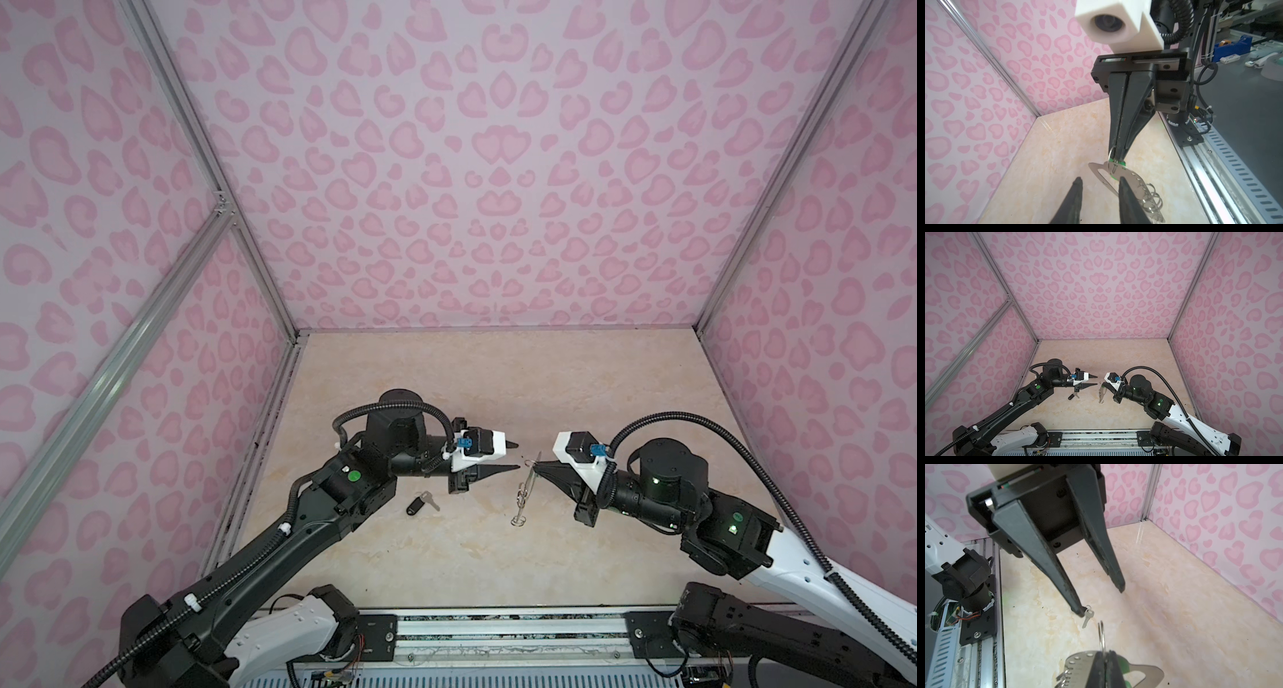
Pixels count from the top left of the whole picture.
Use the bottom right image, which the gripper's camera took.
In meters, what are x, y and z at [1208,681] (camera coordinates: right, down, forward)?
(0.227, 0.212, 0.359)

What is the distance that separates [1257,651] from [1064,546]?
53.5 centimetres

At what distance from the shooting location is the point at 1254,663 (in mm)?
391

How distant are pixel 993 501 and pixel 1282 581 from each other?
27.58 inches

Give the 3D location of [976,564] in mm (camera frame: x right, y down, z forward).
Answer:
(-280, -26, 353)

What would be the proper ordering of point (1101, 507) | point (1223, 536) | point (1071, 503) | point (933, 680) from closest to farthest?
point (1101, 507)
point (1071, 503)
point (933, 680)
point (1223, 536)

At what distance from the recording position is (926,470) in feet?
1.50

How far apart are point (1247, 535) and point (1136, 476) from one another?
50.3cm

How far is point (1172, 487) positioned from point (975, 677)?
0.89 meters

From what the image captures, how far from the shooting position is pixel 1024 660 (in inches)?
14.15

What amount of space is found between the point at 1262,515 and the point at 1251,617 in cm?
28.6

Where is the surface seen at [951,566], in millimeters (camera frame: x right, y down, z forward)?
(-296, -18, 313)

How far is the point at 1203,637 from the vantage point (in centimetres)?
42.6

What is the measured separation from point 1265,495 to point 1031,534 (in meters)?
0.65

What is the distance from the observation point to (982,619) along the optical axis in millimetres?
403

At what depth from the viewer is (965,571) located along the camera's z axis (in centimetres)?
33.4

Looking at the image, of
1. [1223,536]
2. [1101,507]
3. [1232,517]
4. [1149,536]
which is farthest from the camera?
[1149,536]

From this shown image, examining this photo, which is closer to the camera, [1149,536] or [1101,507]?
[1101,507]

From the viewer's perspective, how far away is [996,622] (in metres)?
0.41

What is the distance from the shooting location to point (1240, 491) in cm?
50.2

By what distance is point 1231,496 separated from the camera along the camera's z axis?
0.53 metres

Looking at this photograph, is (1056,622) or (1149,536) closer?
(1056,622)
